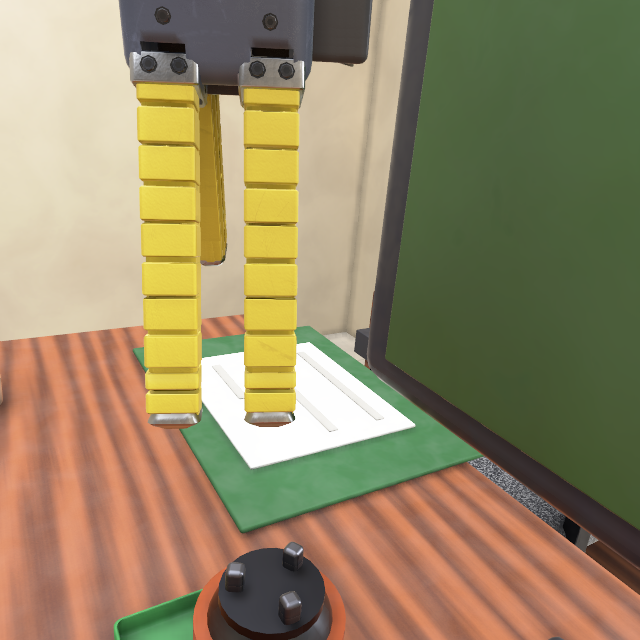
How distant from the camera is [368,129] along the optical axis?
2.811 metres

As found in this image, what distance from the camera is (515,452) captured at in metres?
0.362

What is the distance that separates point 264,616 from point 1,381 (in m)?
0.650

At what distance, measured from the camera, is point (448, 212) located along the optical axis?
38.6cm

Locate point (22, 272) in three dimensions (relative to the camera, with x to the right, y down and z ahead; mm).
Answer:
(-1200, -192, 2246)

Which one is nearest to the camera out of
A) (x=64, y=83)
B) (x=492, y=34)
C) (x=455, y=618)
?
(x=492, y=34)

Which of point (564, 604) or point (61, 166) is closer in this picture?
point (564, 604)

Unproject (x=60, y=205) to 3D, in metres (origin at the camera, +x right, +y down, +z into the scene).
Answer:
(-1.040, -0.459, 2.231)

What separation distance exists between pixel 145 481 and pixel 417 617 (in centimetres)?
34.1

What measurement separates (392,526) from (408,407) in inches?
10.50

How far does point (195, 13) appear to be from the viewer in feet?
0.493

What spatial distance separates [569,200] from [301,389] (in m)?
0.624

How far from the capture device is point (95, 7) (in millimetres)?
2061

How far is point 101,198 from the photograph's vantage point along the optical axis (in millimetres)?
2299

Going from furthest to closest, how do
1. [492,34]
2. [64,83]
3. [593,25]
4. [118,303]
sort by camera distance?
[118,303] → [64,83] → [492,34] → [593,25]

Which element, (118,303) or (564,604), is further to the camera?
(118,303)

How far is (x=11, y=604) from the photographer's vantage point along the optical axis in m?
0.489

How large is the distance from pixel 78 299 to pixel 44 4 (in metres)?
1.115

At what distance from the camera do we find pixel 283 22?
0.503 feet

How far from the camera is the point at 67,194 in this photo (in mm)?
2230

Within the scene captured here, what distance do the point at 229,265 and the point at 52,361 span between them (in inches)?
70.76

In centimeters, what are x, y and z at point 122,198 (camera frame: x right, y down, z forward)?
(-83.0, -51.1, 234.0)

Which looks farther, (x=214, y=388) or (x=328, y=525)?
(x=214, y=388)
